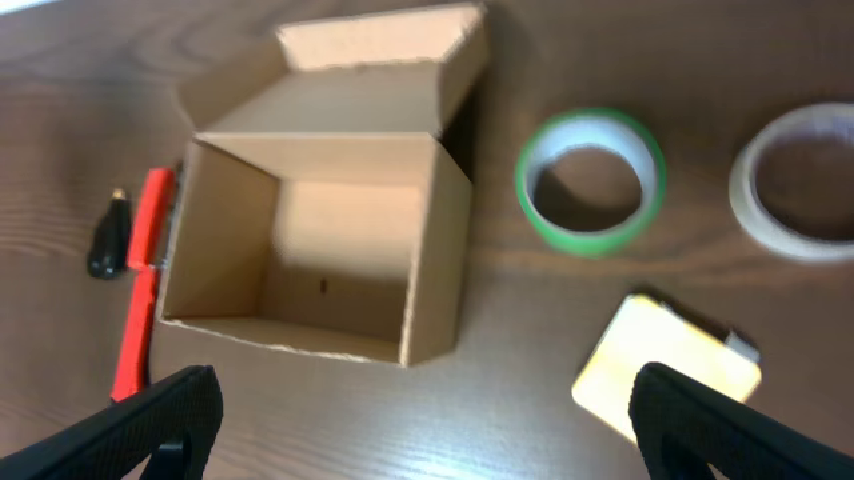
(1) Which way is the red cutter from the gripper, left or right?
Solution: left
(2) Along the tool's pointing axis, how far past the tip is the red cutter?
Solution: around 33 centimeters
